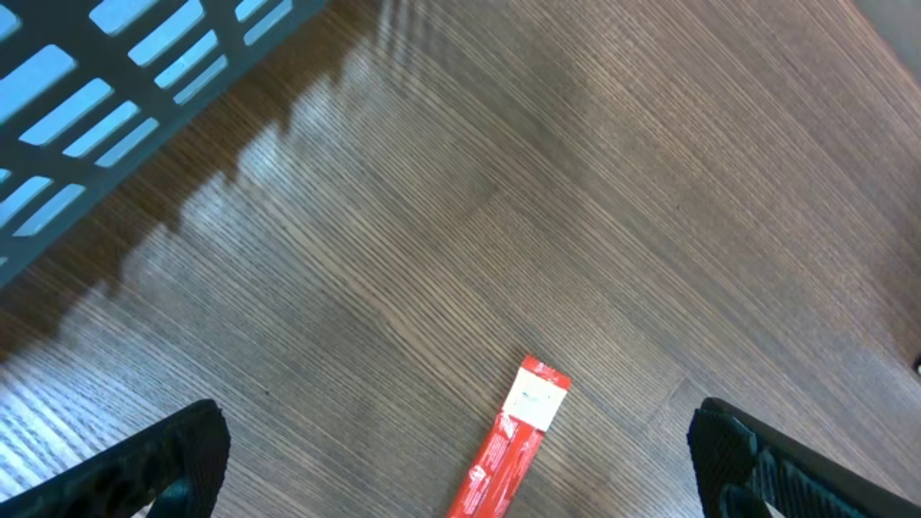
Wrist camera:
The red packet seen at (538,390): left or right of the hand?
Easy: right.

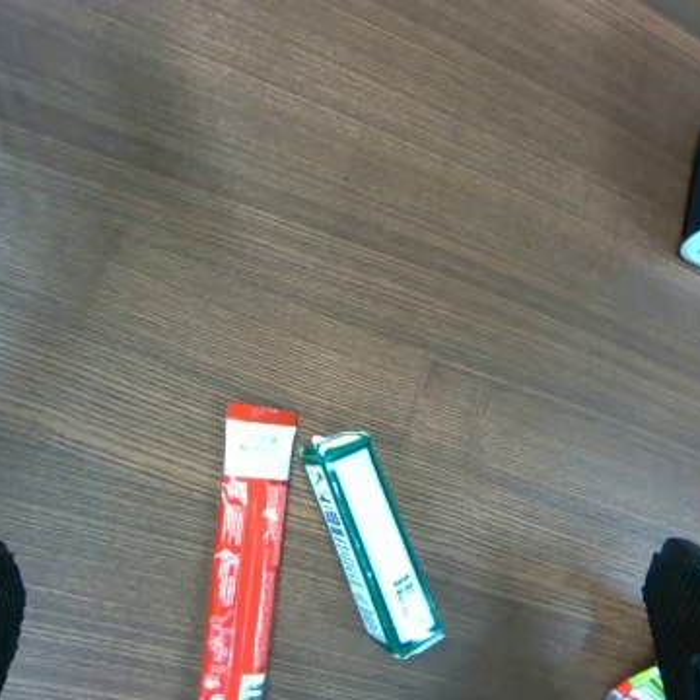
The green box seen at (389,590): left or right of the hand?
Easy: right.

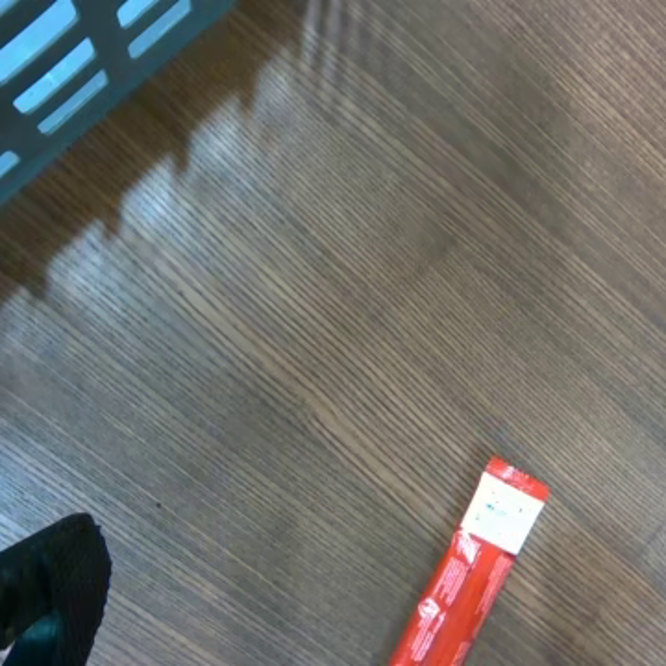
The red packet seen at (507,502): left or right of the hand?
Easy: right.

